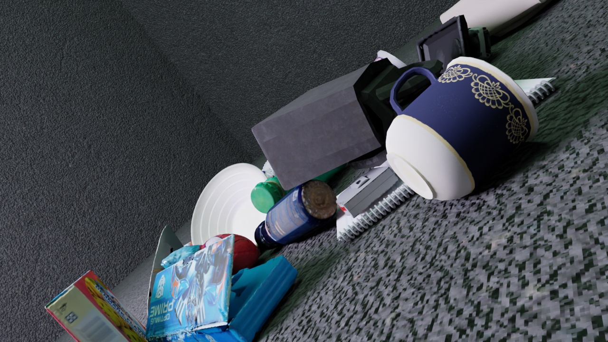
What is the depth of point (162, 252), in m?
0.769
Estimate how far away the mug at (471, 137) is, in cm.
34.6
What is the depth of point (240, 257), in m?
0.572
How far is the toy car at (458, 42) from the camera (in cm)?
73.1
